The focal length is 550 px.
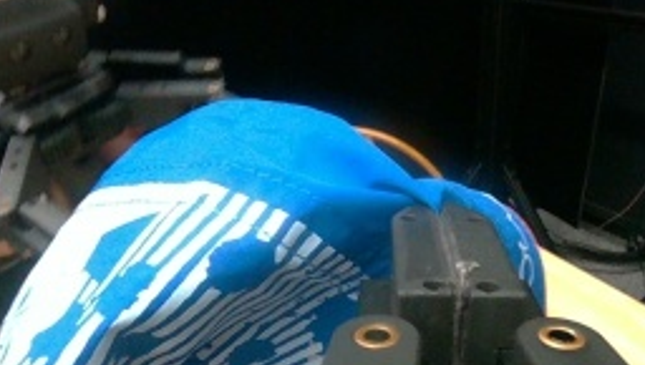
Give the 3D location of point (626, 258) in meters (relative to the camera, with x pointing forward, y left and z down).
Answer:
(1.618, -0.956, 0.235)

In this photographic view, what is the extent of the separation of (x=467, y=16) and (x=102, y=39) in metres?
0.922

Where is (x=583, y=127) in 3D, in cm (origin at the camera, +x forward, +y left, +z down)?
(158.0, -78.0, -16.8)

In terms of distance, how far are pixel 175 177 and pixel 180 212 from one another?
0.043 ft

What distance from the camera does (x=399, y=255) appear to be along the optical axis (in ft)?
0.306

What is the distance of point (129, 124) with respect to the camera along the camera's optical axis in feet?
0.881

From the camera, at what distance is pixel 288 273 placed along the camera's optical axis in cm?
11.1

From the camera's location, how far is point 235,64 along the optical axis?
4.279 ft

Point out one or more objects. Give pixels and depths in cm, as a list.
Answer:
- cap (228, 252): 9.8 cm

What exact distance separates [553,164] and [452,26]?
568 mm

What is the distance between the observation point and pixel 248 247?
101 millimetres

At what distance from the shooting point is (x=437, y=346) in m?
0.080

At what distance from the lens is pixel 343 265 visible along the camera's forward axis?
0.414 ft

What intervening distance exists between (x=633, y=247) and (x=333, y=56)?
3.664 feet

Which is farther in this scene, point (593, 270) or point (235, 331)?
point (593, 270)

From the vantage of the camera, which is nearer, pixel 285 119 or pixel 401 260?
pixel 401 260

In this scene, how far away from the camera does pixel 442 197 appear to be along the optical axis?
0.141 m

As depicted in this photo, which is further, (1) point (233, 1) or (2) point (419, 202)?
(1) point (233, 1)
